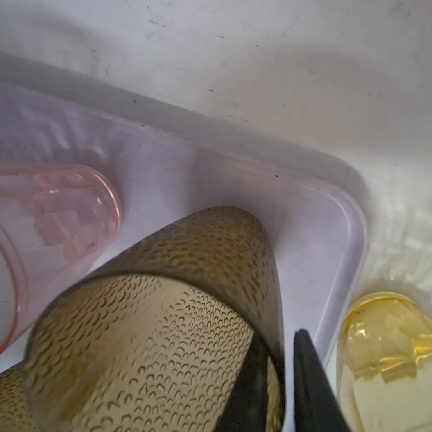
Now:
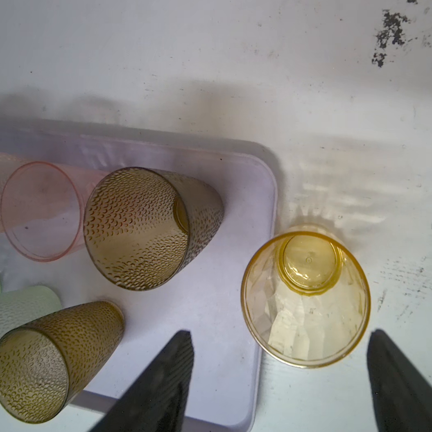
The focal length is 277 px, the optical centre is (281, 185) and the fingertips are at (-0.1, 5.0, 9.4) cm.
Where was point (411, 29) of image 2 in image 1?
out of view
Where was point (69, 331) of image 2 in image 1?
out of view
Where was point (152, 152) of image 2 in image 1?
[155, 141]
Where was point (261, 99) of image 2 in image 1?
[362, 87]
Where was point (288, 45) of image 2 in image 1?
out of view
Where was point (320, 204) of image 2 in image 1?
[416, 267]
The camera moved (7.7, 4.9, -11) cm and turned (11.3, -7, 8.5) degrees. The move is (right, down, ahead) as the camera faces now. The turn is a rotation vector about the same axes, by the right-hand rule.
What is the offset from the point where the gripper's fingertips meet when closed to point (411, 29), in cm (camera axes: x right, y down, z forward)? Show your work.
In image 1: out of view, so can't triangulate
Depth by eye ≈ 24.4 cm
Right of the camera ≈ 11.5 cm
Down from the camera ≈ -13.0 cm
Offset = (right, down, depth) - fingertips = (11.5, -13.0, 24.4) - (-0.1, 5.0, 9.4) = (11.6, -18.0, 15.0) cm
Between the fingers? no
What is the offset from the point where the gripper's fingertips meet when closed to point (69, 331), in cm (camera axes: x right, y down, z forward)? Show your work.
In image 1: out of view, so can't triangulate
Depth by eye ≈ 23.0 cm
Right of the camera ≈ -17.7 cm
Down from the camera ≈ 11.3 cm
Offset = (right, down, depth) - fingertips = (-17.7, 11.3, 23.0) - (-0.1, 5.0, 9.4) = (-17.6, 6.3, 13.6) cm
Between the fingers? no
